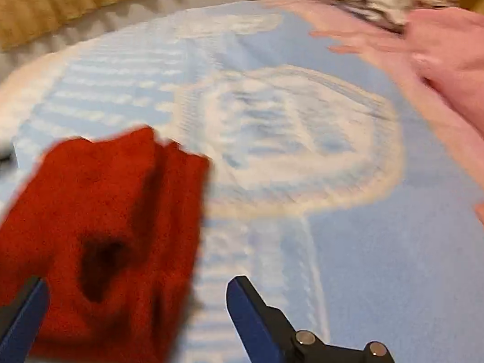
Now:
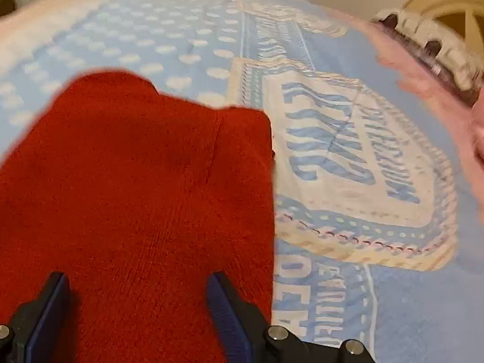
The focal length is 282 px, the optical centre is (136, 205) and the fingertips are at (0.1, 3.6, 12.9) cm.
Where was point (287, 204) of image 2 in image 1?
[225, 190]
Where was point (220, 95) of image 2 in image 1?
[166, 126]
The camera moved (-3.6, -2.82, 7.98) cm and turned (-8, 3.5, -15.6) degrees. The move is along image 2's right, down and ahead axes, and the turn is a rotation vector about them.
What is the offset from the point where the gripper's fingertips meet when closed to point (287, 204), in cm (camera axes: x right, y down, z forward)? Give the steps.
Match in image 1: (225, 190)
Lens distortion: too large to triangulate
Depth by eye ~ 19.1 cm
Right of the camera ~ 11.4 cm
Down from the camera ~ -0.1 cm
Offset = (right, down, depth) - fingertips = (11.4, -0.1, 19.1) - (0.1, 3.6, 12.9) = (11.3, -3.7, 6.2) cm
Would closing now pinch that exact spot? no
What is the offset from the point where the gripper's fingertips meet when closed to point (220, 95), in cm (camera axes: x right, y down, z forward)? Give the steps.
Match in image 1: (166, 126)
Lens distortion: too large to triangulate
Depth by eye ~ 28.6 cm
Right of the camera ~ 9.3 cm
Down from the camera ~ -12.2 cm
Offset = (right, down, depth) - fingertips = (9.3, -12.2, 28.6) - (0.1, 3.6, 12.9) = (9.2, -15.8, 15.7) cm
Would closing now pinch that exact spot? no
